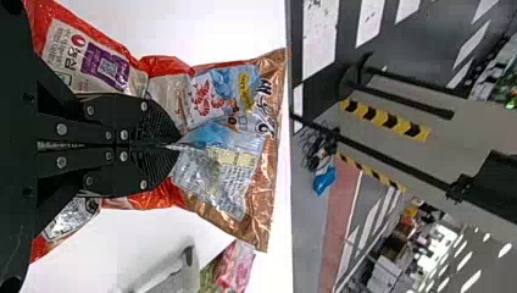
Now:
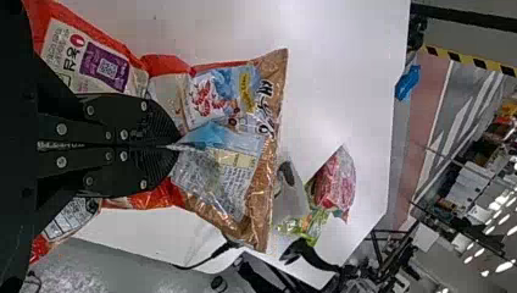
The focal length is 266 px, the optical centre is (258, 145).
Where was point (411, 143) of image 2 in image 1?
[331, 233]
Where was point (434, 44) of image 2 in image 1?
[345, 153]
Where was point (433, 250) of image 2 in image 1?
out of view
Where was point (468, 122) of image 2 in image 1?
[379, 219]
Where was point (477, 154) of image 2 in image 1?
[389, 249]
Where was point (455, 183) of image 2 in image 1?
[371, 277]
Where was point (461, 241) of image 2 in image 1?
out of view
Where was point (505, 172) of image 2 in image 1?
[411, 269]
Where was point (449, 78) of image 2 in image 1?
[361, 180]
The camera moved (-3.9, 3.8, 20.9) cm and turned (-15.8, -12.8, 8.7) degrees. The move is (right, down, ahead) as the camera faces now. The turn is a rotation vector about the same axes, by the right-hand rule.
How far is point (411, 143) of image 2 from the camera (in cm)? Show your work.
Match in image 1: (331, 233)
Lens distortion: small
With the camera's turn undone = (331, 233) rotated by (15.8, 12.8, -8.7) degrees = (403, 144)
Parallax in x = 403 - 411 = -8 px, too small to triangulate
Depth by eye ≈ 405.6 cm
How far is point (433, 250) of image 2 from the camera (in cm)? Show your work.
Match in image 1: out of view, so can't triangulate
Depth by eye ≈ 745.7 cm
